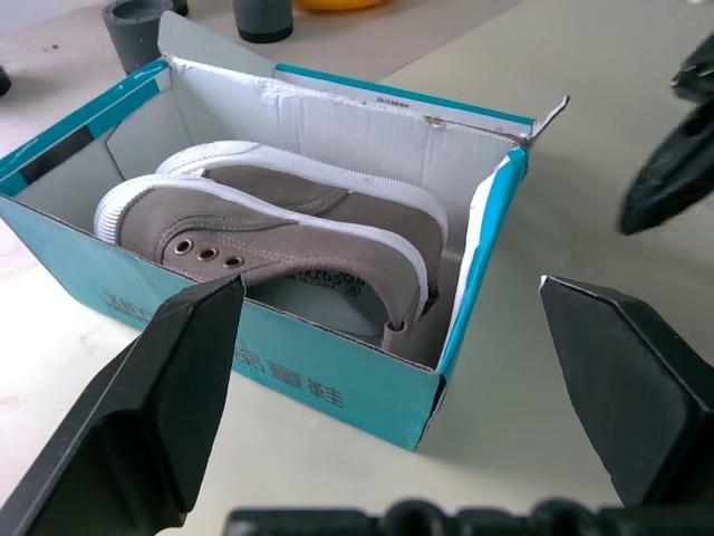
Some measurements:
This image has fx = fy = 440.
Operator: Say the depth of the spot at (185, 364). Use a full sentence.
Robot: The distance between the lens and the spot at (185, 364) is 7.0 cm.
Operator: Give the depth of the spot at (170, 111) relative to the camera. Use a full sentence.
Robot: Measured from the camera, the spot at (170, 111) is 26.9 cm away.
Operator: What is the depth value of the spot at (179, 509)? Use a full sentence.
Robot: The distance between the lens and the spot at (179, 509) is 7.0 cm.
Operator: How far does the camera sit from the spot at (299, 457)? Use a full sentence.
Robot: In this image, the depth of the spot at (299, 457) is roughly 19.3 cm.
